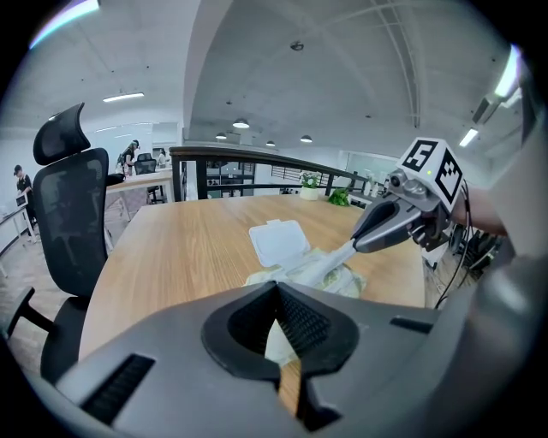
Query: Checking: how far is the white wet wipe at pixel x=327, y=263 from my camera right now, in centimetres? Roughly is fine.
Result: It's about 16 cm away.
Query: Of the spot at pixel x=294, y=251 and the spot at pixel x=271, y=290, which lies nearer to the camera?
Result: That's the spot at pixel x=271, y=290.
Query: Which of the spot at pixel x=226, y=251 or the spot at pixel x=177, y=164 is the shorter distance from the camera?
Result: The spot at pixel x=226, y=251 is closer to the camera.
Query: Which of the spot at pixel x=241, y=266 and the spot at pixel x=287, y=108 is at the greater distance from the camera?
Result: The spot at pixel x=287, y=108 is the more distant one.
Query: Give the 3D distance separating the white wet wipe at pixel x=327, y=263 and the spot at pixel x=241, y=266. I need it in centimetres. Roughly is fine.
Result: Around 15 cm.
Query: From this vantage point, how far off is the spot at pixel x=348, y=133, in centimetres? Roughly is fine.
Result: Estimated at 410 cm.
